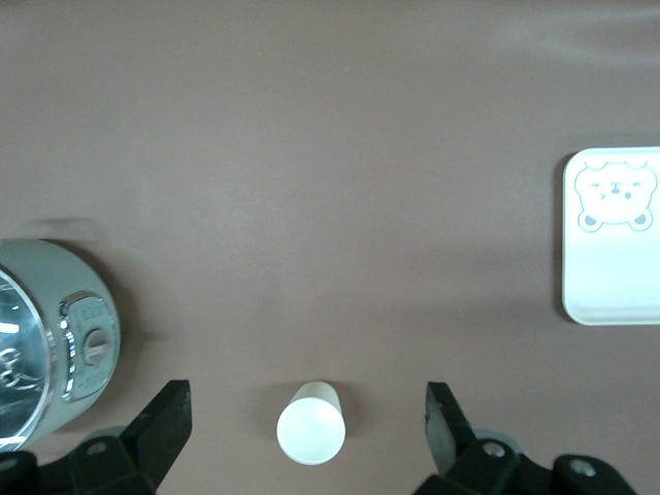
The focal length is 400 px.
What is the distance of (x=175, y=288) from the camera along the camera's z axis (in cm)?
53.2

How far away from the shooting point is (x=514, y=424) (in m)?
0.523

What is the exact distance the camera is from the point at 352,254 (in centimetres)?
52.1

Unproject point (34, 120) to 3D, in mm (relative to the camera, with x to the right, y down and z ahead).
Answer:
(-398, -176, 528)

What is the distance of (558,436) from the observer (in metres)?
0.521

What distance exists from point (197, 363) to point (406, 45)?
1.634 feet

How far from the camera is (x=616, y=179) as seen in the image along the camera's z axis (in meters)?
0.501

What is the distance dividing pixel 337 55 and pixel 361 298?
0.316 m

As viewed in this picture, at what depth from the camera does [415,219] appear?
517mm

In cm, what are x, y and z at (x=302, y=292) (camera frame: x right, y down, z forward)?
(-4.0, 5.3, 52.6)

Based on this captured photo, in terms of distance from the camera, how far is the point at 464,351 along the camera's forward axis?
1.711ft

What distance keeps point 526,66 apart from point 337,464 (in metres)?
0.575

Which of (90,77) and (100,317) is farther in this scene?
(90,77)

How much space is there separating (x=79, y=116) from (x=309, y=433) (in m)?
0.500

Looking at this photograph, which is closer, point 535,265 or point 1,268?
point 1,268

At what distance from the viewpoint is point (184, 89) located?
0.520m

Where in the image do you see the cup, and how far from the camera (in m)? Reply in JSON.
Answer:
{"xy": [311, 423], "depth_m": 0.443}

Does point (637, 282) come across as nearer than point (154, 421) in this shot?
No
